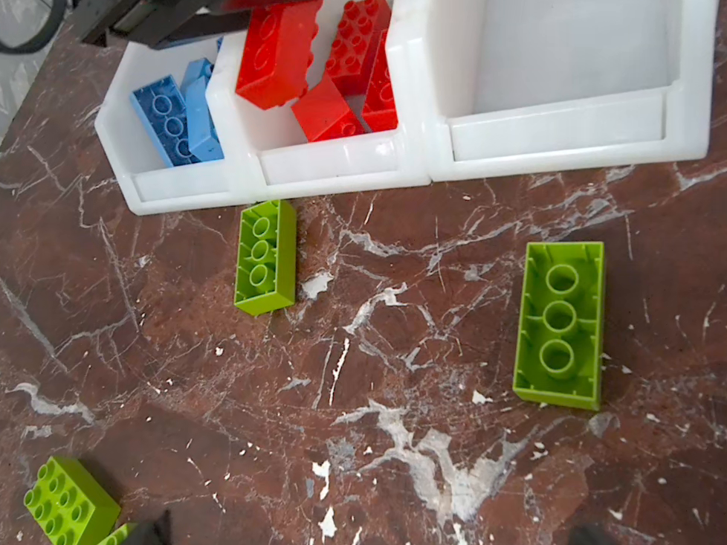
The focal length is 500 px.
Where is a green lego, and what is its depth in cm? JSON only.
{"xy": [73, 510], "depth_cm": 30.1}
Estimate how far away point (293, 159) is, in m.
0.297
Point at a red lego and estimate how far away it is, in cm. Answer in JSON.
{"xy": [366, 15], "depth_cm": 35.0}
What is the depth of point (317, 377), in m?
0.282
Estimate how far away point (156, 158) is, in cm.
38.6
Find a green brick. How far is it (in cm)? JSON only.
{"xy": [564, 281], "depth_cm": 22.4}
